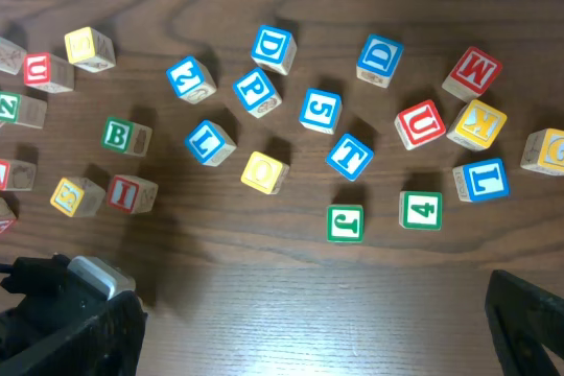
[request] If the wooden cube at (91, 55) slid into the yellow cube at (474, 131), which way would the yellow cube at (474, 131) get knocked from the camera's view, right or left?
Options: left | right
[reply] right
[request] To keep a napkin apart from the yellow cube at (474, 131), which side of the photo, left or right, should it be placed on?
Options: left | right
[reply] left
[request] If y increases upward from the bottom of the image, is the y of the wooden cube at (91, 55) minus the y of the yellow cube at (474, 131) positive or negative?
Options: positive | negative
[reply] positive
